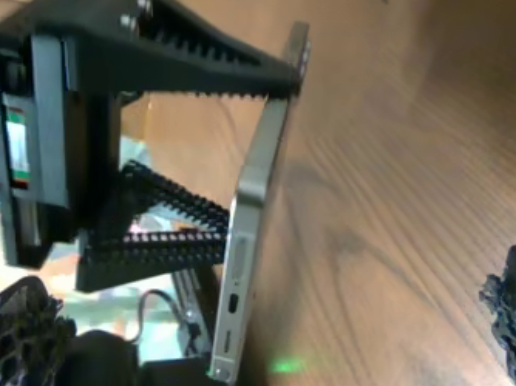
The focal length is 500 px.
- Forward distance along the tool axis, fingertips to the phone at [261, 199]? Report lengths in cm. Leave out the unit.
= 4.0
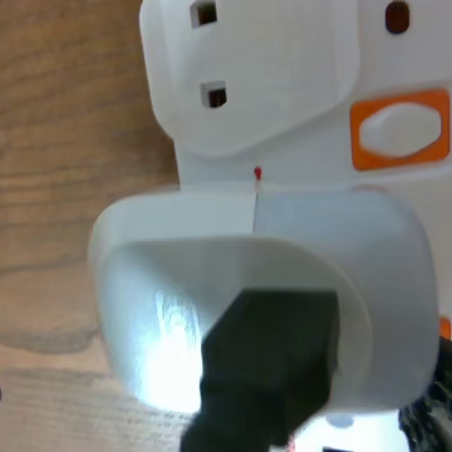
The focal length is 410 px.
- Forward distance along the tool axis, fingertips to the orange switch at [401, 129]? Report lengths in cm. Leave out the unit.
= 1.6
